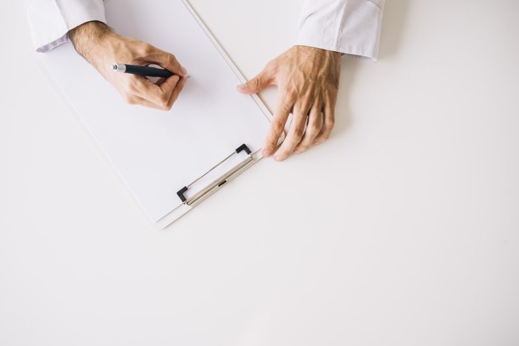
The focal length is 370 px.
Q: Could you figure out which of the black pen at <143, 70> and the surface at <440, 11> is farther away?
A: Probably the surface at <440, 11>.
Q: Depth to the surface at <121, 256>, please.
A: 24.1 inches or so.
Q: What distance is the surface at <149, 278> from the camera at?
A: The surface at <149, 278> sits about 23.9 inches away.
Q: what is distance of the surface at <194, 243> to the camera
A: It's about 24.2 inches away.
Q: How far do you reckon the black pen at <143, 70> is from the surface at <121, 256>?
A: About 12.0 inches, straight-line.
